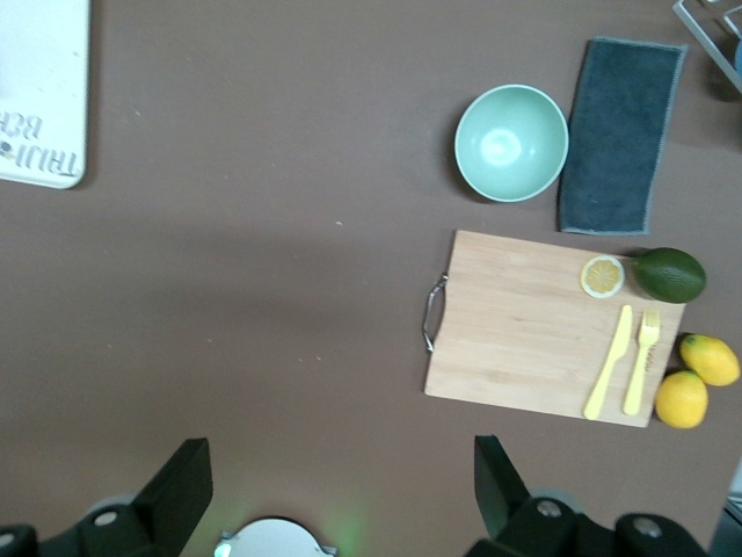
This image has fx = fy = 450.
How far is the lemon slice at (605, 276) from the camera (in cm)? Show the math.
Physical size ≈ 5.7 cm
Edge pixels: (581, 276), (624, 276)
Size in the image = 624 − 581 = 43 px
Depth = focal length × physical size ÷ size in the image = 450 × 5.7 ÷ 43 = 59.7 cm
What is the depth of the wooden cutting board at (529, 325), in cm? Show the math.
Physical size ≈ 32.7 cm
Edge pixels: (443, 312), (672, 349)
Size in the image = √((672 − 443)² + (349 − 312)²) = 232 px
Depth = focal length × physical size ÷ size in the image = 450 × 32.7 ÷ 232 = 63.4 cm
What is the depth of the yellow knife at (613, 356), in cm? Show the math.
Physical size ≈ 16.7 cm
Edge pixels: (590, 419), (631, 310)
Size in the image = √((631 − 590)² + (419 − 310)²) = 116 px
Depth = focal length × physical size ÷ size in the image = 450 × 16.7 ÷ 116 = 64.8 cm
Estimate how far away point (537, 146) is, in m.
0.55
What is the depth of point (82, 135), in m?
0.57
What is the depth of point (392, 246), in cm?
60.3
